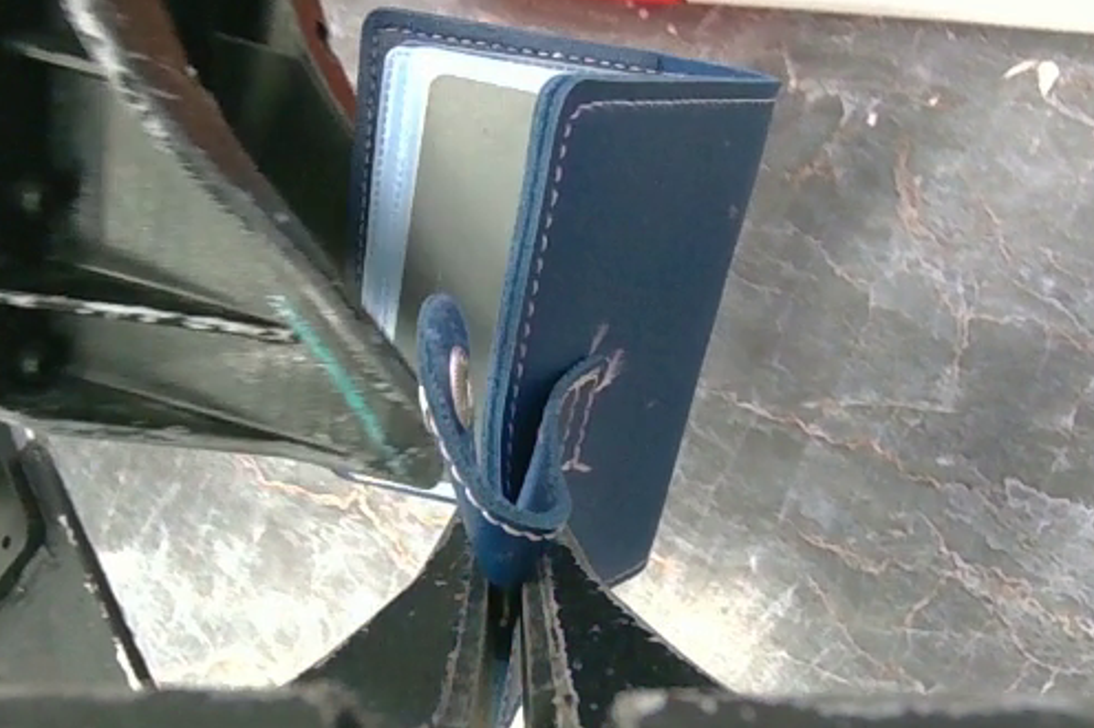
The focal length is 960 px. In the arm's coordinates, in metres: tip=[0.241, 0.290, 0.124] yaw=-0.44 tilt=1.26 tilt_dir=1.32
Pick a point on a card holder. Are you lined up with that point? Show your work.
Card holder: at (552, 234)
Going straight down, the gripper lands at: (739, 601)
Gap right in the image: about 0.025 m, ignoring height (the point only appears left of the landing spot because of the viewpoint)
Gap up in the image: about 0.028 m
Image right, in the arm's axes = (cos(yaw), sin(yaw)) = (cos(-0.44), sin(-0.44)) = (0.905, -0.426)
Image up, in the arm's axes = (-sin(yaw), cos(yaw)) = (0.426, 0.905)
Move = gap right * image right + gap up * image up = 0.025 * (0.905, -0.426) + 0.028 * (0.426, 0.905) = (0.035, 0.015) m
New position = tip + move = (0.241, 0.290) + (0.035, 0.015) = (0.276, 0.305) m
Length of the move = sqrt(0.035^2 + 0.015^2) = 0.038 m
Lined up (within 0.02 m)? 0.038 >= 0.02, so no
